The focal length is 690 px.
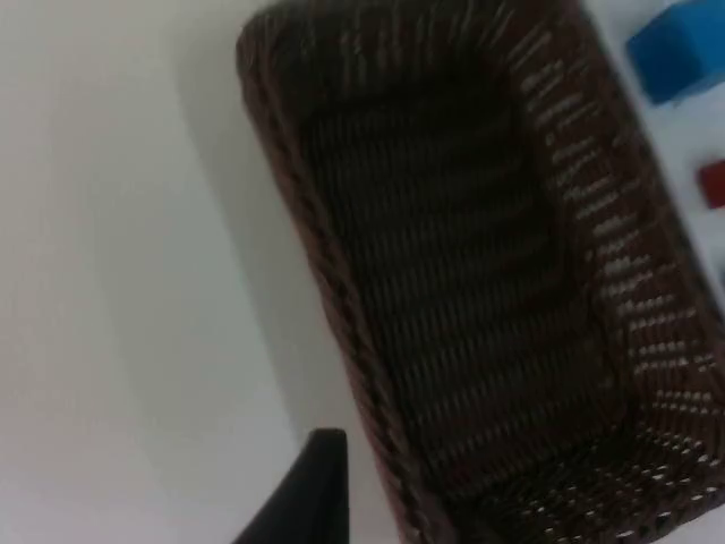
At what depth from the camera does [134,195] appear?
0.34 metres

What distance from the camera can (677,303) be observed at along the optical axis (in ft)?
1.16

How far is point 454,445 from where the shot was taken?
353 mm

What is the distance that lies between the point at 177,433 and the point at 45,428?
5.6 cm

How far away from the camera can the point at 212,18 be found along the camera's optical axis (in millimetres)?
373

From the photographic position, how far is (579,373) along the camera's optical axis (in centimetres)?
38.1

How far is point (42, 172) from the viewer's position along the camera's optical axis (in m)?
0.33

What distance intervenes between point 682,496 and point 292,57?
0.935ft

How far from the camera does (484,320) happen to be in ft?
1.22

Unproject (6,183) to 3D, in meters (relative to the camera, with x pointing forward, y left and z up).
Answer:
(0.327, 0.168, 0.047)

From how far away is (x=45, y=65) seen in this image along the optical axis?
34.4 cm

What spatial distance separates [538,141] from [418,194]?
0.08 meters

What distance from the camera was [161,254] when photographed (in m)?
0.34

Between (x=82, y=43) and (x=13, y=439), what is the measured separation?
0.19 meters

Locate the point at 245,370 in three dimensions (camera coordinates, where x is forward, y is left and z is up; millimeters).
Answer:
(340, 59, -42)

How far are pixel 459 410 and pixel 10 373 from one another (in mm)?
212

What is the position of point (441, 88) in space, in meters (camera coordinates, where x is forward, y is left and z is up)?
(0.391, -0.042, 0.110)

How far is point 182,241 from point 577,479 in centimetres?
23.4
